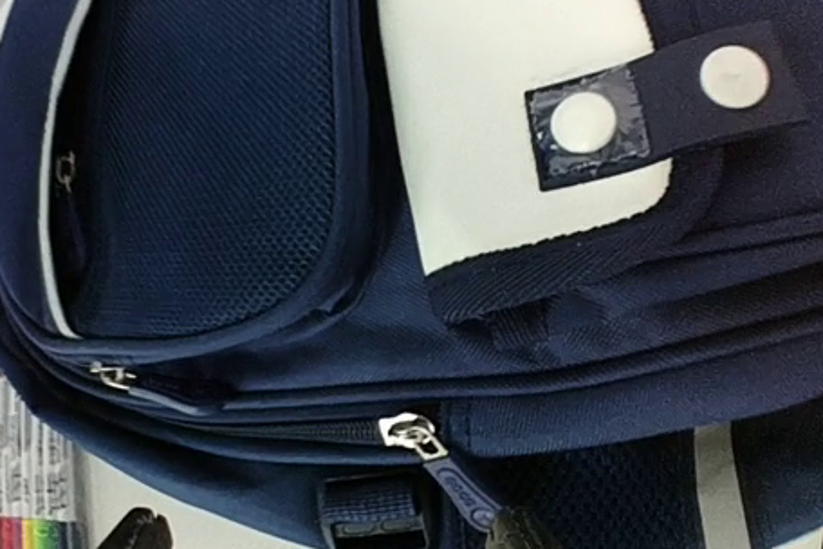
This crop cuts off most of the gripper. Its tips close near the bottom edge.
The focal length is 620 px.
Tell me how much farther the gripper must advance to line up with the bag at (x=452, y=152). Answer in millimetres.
64

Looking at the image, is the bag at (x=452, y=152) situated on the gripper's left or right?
right

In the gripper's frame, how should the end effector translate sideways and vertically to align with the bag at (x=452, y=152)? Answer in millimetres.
right: 22, up: 43

